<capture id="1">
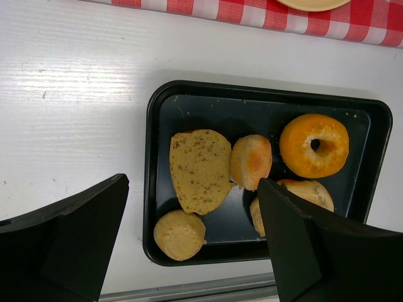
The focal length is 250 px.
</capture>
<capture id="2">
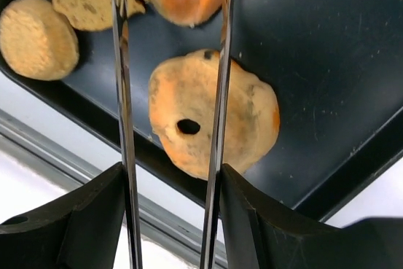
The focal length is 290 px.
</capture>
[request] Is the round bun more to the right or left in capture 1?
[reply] Right
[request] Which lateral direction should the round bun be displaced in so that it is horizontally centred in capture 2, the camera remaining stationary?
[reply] Right
